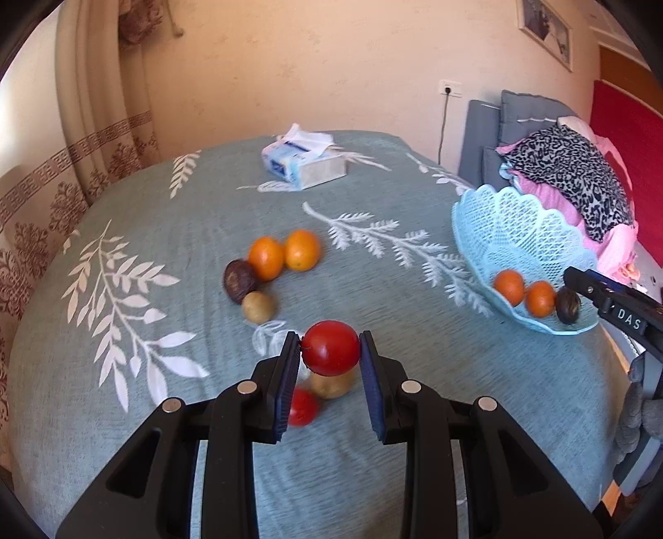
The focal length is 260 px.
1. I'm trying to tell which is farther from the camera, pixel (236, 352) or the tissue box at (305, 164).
The tissue box at (305, 164)
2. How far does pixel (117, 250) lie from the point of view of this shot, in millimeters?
279 mm
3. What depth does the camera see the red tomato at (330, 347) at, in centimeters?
10.6 cm
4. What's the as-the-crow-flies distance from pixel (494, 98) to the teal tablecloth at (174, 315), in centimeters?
195.0 cm
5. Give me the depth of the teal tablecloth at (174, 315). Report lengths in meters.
0.214 m
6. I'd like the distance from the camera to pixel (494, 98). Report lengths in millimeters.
1115 mm
